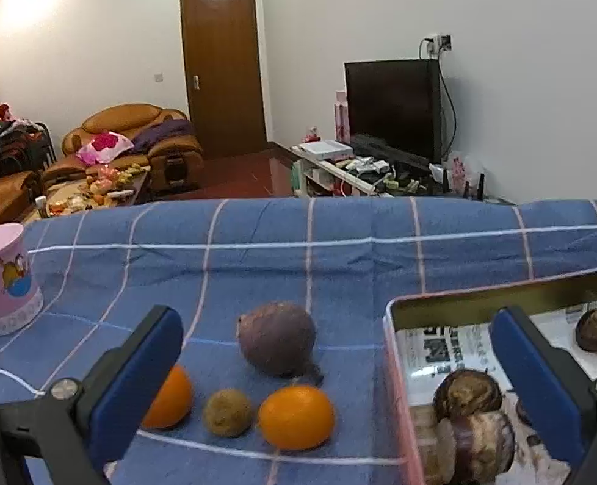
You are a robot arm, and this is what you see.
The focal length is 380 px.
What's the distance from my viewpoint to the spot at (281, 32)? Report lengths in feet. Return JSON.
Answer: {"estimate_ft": 11.1}
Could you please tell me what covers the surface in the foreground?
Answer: It is covered by a blue cloth with a pattern of pale lines running across it.
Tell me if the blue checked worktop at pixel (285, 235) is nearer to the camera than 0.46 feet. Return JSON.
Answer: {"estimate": false}
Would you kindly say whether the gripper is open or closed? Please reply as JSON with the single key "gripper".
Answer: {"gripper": "open"}
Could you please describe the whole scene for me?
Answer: Two blue-padded gripper fingers reach over a table with a blue cloth, where there are two orange fruits, a small brown fruit, a round purplish item, part of a pink container and a box lined with newspaper holding some dark brown items. Behind the table is a living room with a brown leather armchair, a low table covered in assorted items, a wooden door and a black television on a cluttered white stand.
